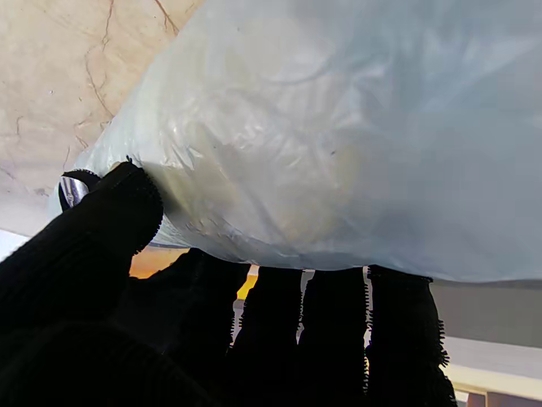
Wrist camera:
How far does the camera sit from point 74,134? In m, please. 0.227 m
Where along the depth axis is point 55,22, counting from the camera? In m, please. 0.137 m
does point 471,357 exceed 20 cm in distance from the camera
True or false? true
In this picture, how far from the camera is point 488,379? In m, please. 0.347 m
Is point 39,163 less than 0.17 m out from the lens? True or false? false
